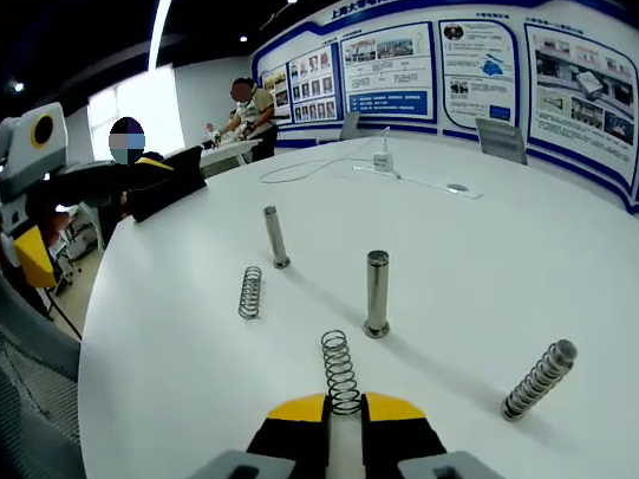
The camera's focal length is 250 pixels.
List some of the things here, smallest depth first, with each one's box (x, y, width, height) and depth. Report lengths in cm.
metal pin: [364, 251, 26, 87], 15.5 cm
metal pin: [263, 206, 28, 62], 22.7 cm
white power adapter: [373, 128, 26, 49], 46.3 cm
gray mesh chair: [476, 118, 51, 48], 105.2 cm
gray mesh chair: [339, 112, 21, 29], 239.7 cm

